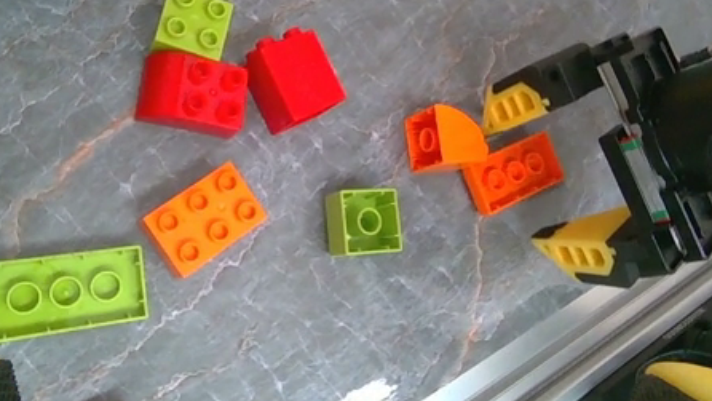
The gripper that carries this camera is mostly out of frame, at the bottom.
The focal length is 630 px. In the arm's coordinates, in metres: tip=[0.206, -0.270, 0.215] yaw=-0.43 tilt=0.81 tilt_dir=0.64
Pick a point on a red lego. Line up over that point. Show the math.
Red lego: at (294, 80)
Spot straight below the gripper: (120, 337)
Error right in the image ≈ 0.069 m
Error up in the image ≈ 0.118 m
Image right, in the arm's axes = (cos(yaw), sin(yaw)) = (cos(-0.43), sin(-0.43)) = (0.909, -0.417)
Image up, in the arm's axes = (-sin(yaw), cos(yaw)) = (0.417, 0.909)
Move = error right × image right + error up × image up = 0.069 × (0.909, -0.417) + 0.118 × (0.417, 0.909) = (0.112, 0.078) m
Target = tip + move = (0.206, -0.270) + (0.112, 0.078) = (0.318, -0.192) m
Length of the move = √(0.112² + 0.078²) = 0.136 m
Lined up already (within 0.02 m)? 0.136 ≥ 0.02, so no
